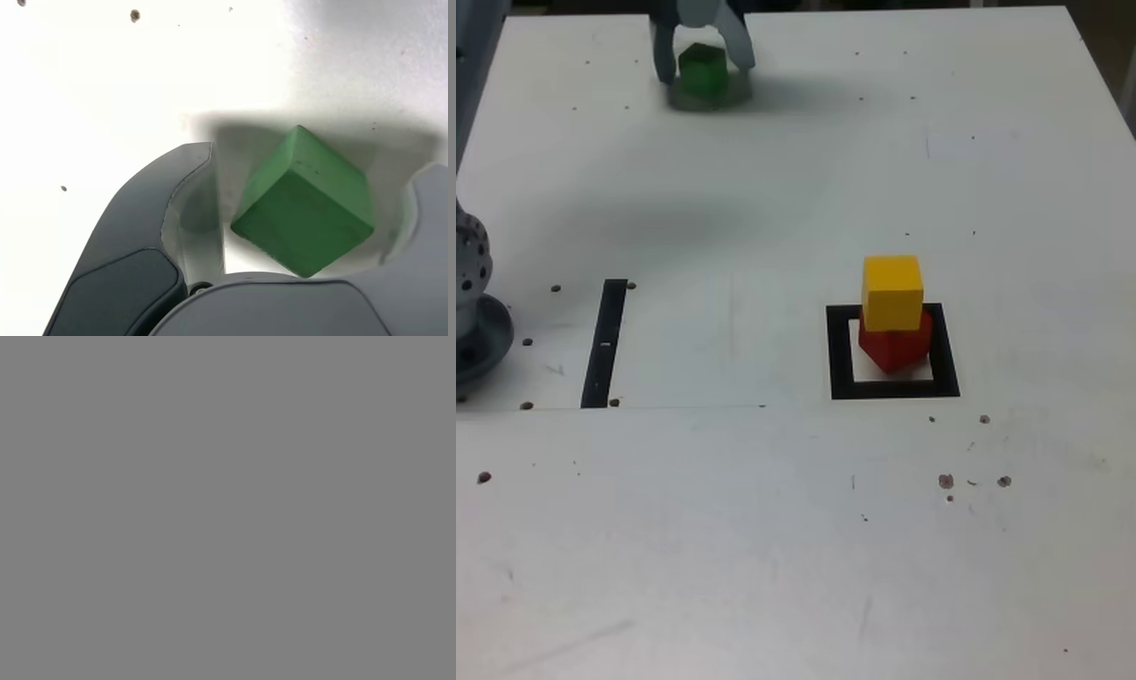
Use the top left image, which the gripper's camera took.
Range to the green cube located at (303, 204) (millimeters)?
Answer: 117 millimeters
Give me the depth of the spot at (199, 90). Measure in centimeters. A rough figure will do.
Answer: 15 centimeters
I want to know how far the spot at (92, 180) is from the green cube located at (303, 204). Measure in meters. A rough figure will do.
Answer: 0.13 meters
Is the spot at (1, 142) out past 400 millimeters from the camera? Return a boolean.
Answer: false
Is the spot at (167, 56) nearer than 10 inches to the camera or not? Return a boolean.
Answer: true
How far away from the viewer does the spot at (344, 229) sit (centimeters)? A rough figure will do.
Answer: 12 centimeters
